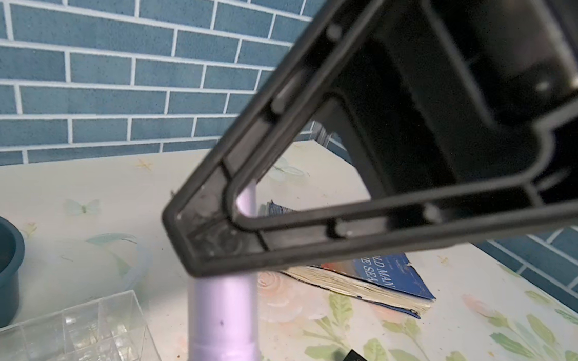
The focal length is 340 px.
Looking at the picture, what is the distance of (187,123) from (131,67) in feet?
0.440

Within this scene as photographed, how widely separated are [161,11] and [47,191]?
278 mm

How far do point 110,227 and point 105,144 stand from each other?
0.192m

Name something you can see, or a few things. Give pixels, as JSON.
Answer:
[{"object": "lavender lipstick", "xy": [225, 349]}]

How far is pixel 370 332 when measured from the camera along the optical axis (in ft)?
1.247

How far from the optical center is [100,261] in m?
0.320

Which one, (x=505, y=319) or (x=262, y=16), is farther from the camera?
(x=262, y=16)

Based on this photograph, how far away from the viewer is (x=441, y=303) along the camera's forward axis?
47.6cm

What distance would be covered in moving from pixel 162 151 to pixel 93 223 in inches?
9.65

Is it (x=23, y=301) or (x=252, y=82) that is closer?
(x=23, y=301)

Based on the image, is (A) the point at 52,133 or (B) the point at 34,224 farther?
(A) the point at 52,133

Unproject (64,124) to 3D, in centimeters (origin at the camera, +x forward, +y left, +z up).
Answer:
(45.7, 31.5, 7.5)

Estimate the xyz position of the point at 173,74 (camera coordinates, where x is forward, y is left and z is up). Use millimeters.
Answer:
(551, 185, 151)

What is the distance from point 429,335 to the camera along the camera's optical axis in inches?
16.22

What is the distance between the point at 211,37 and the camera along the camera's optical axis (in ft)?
1.879

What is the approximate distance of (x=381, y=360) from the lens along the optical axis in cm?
35.1

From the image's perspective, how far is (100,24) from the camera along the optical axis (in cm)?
44.9

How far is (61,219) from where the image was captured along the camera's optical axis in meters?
0.351
